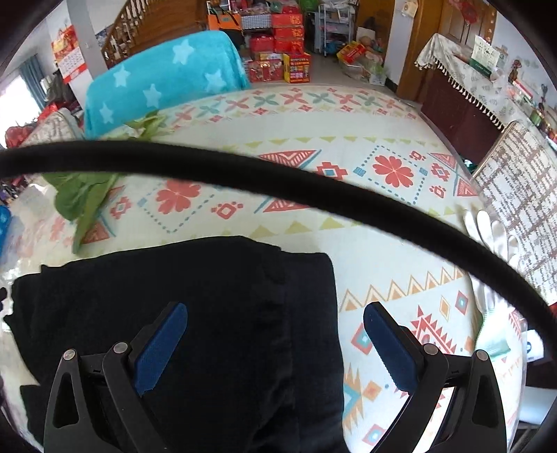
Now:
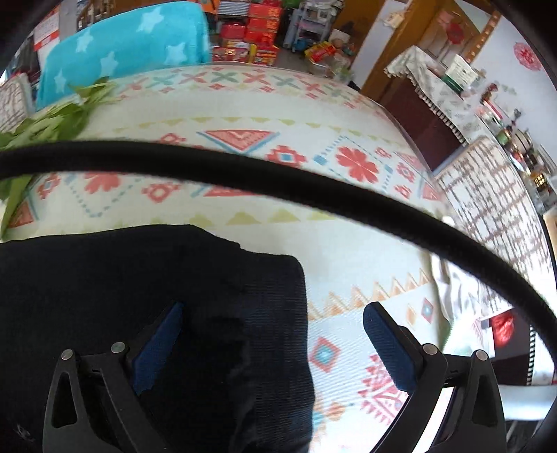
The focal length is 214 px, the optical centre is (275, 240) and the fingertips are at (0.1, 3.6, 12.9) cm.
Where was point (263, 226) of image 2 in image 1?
[312, 233]
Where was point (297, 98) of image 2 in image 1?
[333, 113]
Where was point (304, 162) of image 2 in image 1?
[345, 175]
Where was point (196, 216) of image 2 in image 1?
[258, 229]
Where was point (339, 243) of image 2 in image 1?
[378, 243]
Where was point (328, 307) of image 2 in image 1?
[368, 298]
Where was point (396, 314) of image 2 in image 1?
[429, 306]
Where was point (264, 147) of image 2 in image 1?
[310, 165]
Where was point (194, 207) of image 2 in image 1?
[256, 221]
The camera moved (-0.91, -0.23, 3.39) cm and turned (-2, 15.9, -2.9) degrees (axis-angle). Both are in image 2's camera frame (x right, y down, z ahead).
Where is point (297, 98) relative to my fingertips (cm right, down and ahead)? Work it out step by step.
Same point in image 1: (333, 113)
Lens distortion: too large to triangulate
Estimated depth ≈ 24.4 cm
Right of the camera ≈ 3.0 cm
Down from the camera ≈ -19.3 cm
From the fingertips = (right, down, depth) - fingertips = (3.0, -19.3, 24.4) - (0.1, 3.6, 12.9) = (2.9, -22.9, 11.5) cm
Is that point where the fingertips would close? no
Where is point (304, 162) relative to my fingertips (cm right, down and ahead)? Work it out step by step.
Same point in image 1: (345, 175)
Lens distortion: too large to triangulate
Estimated depth ≈ 18.8 cm
Right of the camera ≈ 2.7 cm
Down from the camera ≈ -7.2 cm
From the fingertips = (right, down, depth) - fingertips = (2.7, -7.2, 18.8) - (0.1, 3.6, 12.9) = (2.6, -10.8, 5.9) cm
Is that point where the fingertips would close? no
